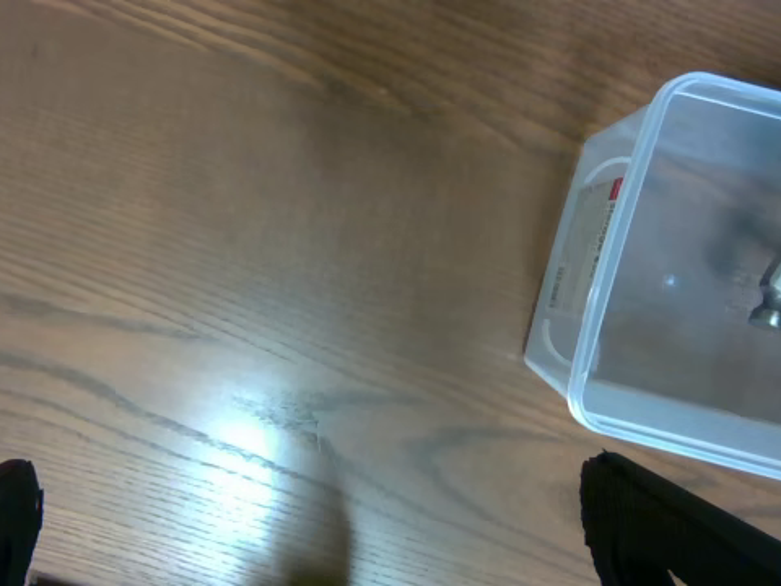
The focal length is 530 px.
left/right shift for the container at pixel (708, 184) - 25.7 cm to the right
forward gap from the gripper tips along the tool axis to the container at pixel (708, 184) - 28.0 cm
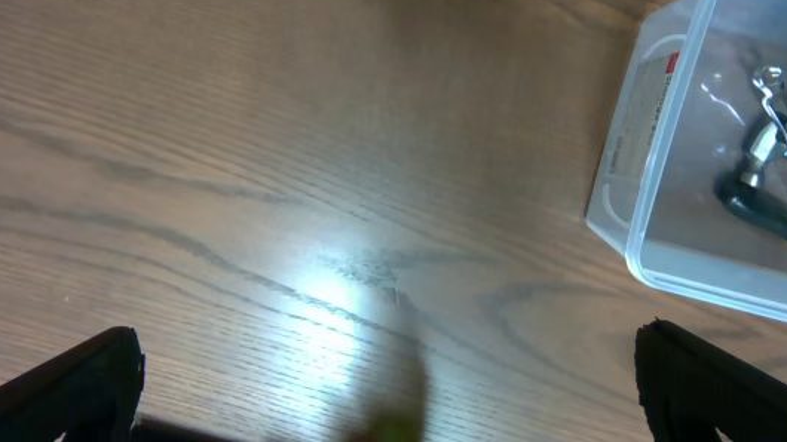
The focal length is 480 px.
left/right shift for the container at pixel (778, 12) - 23.3 cm to the right
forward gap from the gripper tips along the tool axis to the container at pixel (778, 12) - 24.2 cm
